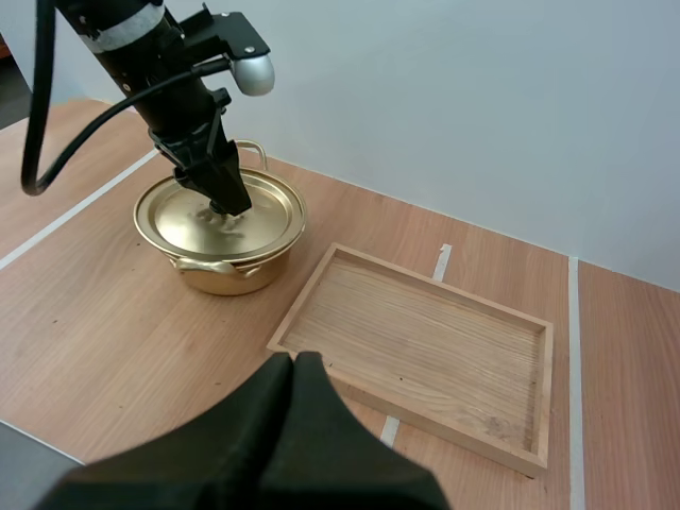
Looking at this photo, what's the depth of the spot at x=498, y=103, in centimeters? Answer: Approximately 45.6 centimeters.
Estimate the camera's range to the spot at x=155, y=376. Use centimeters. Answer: Approximately 37.6 centimeters.
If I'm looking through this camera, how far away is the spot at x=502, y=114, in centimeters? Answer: Approximately 46.2 centimeters.
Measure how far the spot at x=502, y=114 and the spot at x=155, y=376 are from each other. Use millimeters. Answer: Approximately 453 millimeters.
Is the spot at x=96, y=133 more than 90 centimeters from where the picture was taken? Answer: No.
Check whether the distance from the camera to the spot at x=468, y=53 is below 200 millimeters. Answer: No.
